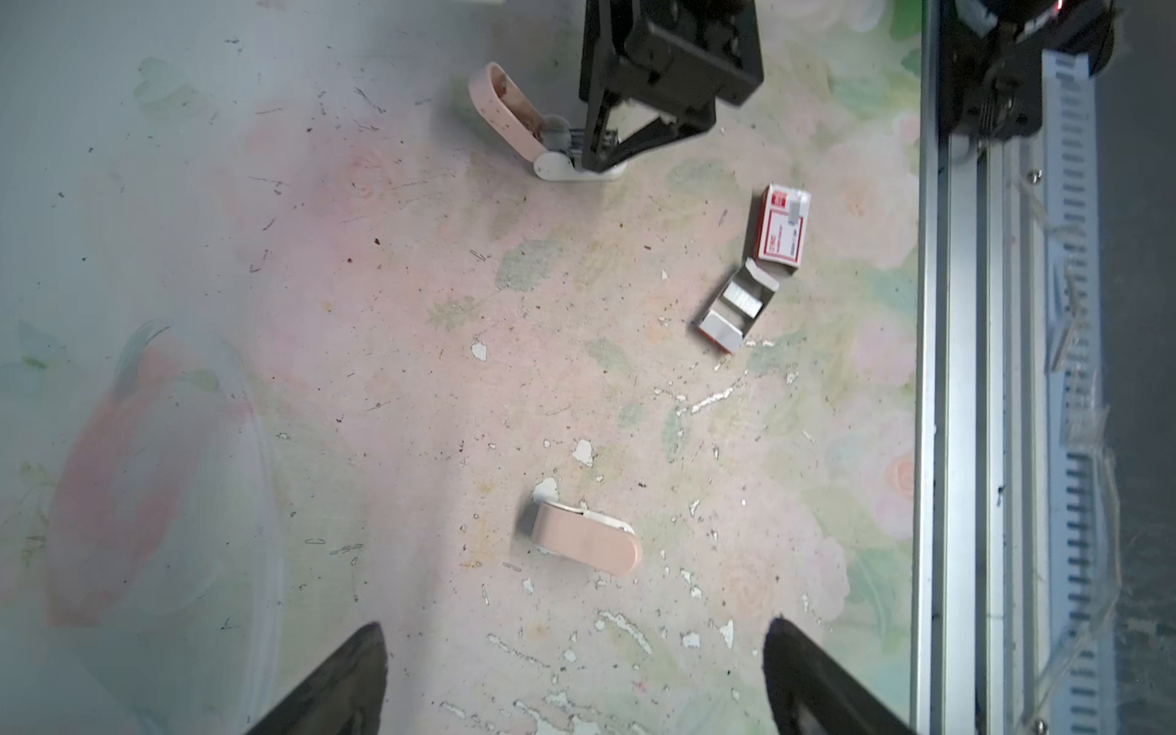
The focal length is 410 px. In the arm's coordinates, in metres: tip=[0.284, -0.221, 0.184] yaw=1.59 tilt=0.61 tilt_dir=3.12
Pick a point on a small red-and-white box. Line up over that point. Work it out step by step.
Small red-and-white box: at (786, 203)
Where the gripper would land: (562, 531)
Gap right in the picture ≈ 0.160 m
Gap up in the picture ≈ 0.205 m
Picture right, in the arm's axes = (cos(yaw), sin(yaw)) = (cos(1.59), sin(1.59)) = (-0.019, 1.000)
Picture up, in the arm's axes = (-sin(yaw), cos(yaw)) = (-1.000, -0.019)
Move = gap right · picture right + gap up · picture up = 0.160 · (-0.019, 1.000) + 0.205 · (-1.000, -0.019) = (-0.208, 0.156) m
Target = tip + move = (0.284, -0.221) + (-0.208, 0.156) = (0.076, -0.065) m
Length of the move = √((-0.208)² + 0.156²) = 0.260 m
Lined up before moving (within 0.02 m)? 0.260 ≥ 0.02, so no
